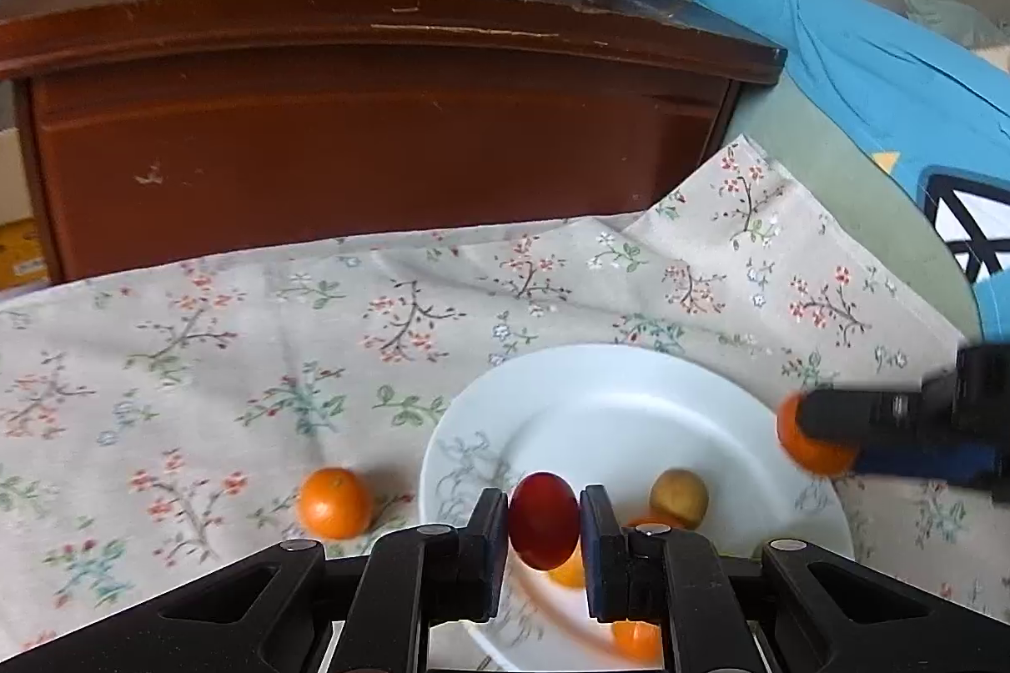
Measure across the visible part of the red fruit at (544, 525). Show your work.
Actual size ≈ 2.4 cm
Edges: (544, 472), (544, 571)
Apparent size = 571 - 472 = 99 px
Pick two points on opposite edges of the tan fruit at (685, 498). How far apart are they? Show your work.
Actual size ≈ 2.6 cm
Edges: (649, 493), (708, 502)
Apparent size = √((708 - 649)² + (502 - 493)²) = 60 px
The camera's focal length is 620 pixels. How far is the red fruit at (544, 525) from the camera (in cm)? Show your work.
Depth = focal length · actual size / apparent size = 620 · 2.4 / 99 = 15.0 cm
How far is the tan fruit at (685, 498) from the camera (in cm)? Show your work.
Depth = focal length · actual size / apparent size = 620 · 2.6 / 60 = 26.9 cm
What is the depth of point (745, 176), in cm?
38.7
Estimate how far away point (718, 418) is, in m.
0.323
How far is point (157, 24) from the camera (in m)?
0.203
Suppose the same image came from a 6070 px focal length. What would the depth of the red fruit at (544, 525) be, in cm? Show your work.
Depth = focal length · actual size / apparent size = 6070 · 2.4 / 99 = 147.2 cm
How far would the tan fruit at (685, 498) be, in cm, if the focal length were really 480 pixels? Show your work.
Depth = focal length · actual size / apparent size = 480 · 2.6 / 60 = 20.8 cm
